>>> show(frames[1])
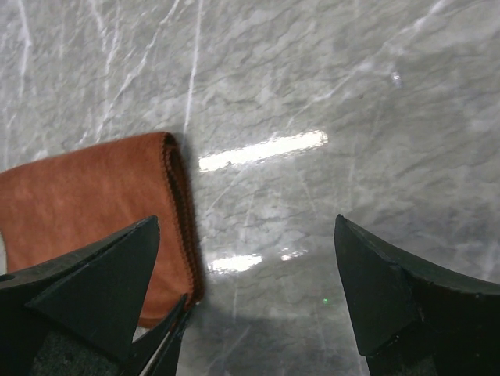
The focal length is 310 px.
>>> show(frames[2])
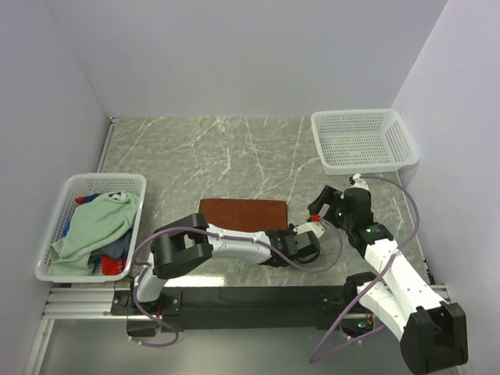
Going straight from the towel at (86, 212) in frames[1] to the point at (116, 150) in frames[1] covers 85 millimetres.
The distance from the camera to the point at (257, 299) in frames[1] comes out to 241 millimetres.
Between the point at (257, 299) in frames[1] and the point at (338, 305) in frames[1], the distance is 64 millimetres.
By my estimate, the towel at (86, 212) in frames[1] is 313 millimetres from the camera.
